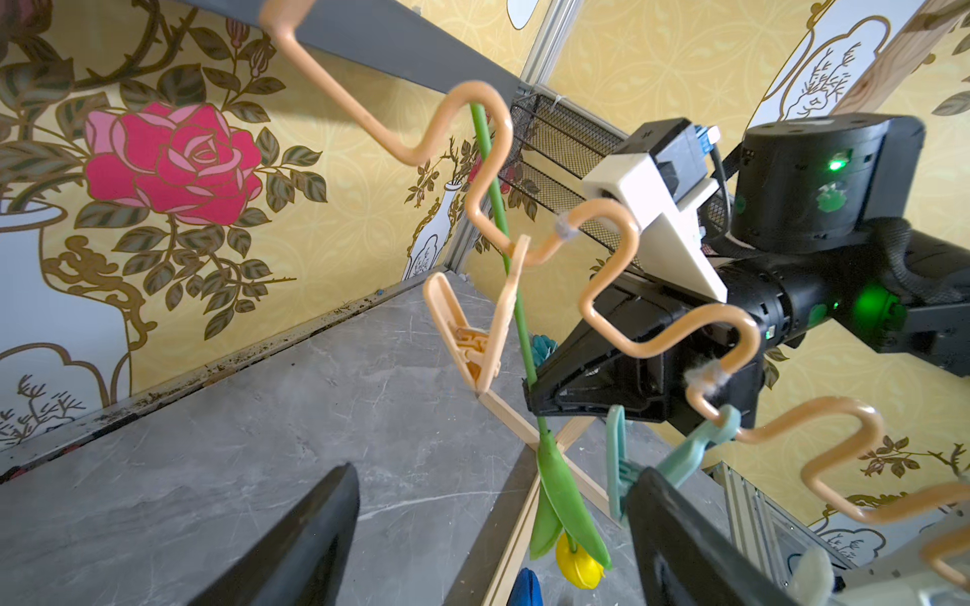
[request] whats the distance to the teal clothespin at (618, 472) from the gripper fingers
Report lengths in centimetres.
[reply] 6 cm, roughly.
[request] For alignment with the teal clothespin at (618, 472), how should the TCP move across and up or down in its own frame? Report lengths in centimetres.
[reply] It's 5 cm to the right and 3 cm down.
